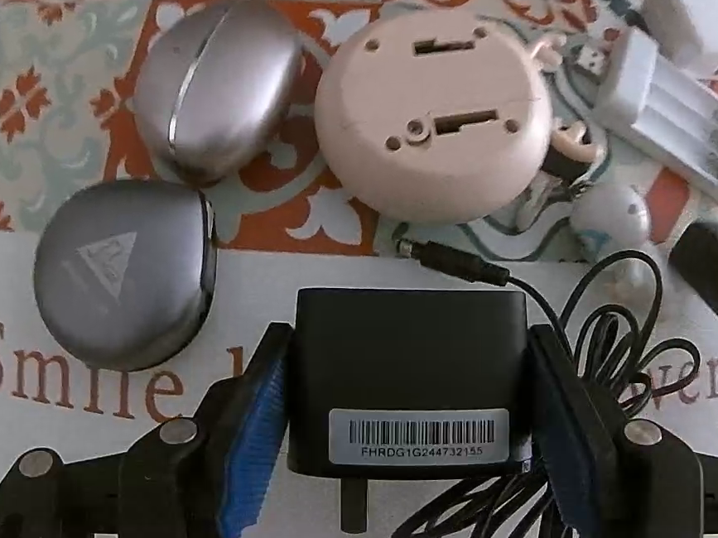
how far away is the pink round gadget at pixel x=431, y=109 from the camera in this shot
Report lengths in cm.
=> ~14 centimetres.
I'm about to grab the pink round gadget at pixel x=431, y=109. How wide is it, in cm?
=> ~7 centimetres.
